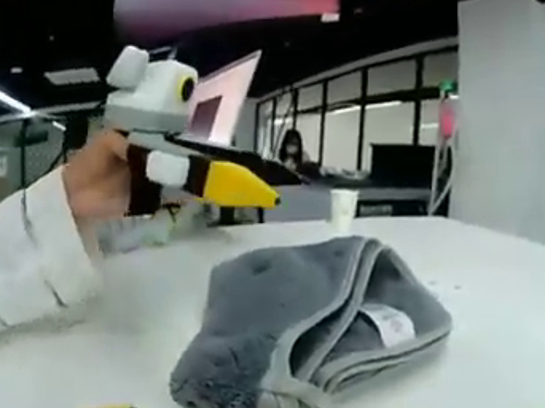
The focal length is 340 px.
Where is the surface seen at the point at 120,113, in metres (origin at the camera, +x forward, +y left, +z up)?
(0.263, 0.131, 0.081)

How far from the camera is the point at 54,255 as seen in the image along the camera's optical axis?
259mm

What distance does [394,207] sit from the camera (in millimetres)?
2693

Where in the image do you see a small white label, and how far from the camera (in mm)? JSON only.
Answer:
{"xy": [386, 324], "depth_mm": 216}

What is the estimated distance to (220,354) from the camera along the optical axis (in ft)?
0.504

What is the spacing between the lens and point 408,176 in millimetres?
3622

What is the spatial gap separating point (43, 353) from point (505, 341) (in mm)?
444

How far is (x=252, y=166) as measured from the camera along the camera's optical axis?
0.340 meters

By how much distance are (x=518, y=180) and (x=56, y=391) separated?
284.5 centimetres

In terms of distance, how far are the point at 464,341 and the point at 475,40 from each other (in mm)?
2966

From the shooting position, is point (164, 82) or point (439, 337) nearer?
point (439, 337)

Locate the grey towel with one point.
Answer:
[305, 317]

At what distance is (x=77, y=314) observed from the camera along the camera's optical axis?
0.317 m

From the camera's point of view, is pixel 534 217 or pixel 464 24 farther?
pixel 464 24

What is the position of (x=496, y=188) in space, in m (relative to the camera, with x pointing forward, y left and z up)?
(2.285, -1.764, 0.190)

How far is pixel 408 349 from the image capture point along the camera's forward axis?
0.207 metres

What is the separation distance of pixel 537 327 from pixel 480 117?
264.7cm

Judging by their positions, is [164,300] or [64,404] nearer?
[64,404]

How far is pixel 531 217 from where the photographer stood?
6.706ft
